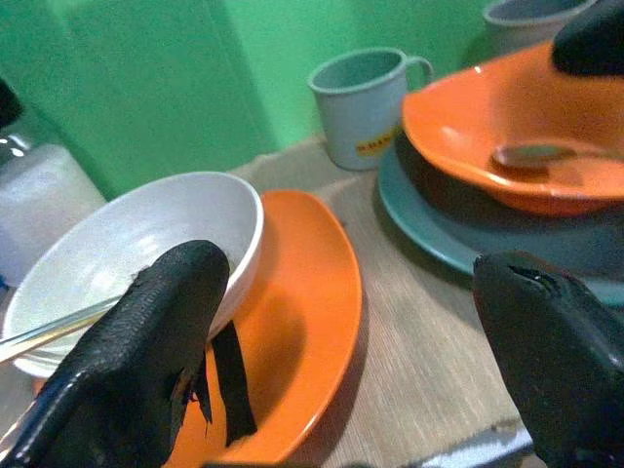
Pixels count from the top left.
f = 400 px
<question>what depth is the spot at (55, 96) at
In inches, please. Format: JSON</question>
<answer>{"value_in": 13.8}</answer>
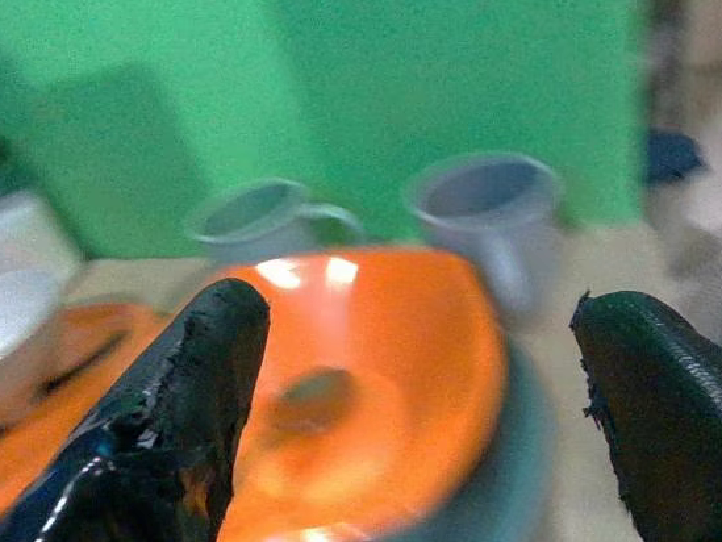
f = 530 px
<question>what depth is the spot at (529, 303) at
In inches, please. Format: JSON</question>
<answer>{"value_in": 11.6}</answer>
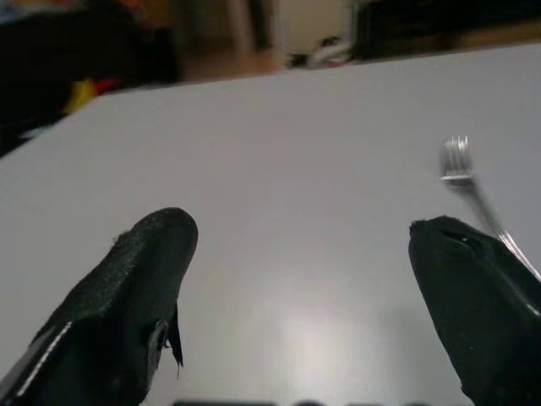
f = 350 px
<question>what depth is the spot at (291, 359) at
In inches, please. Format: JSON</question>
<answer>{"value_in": 7.1}</answer>
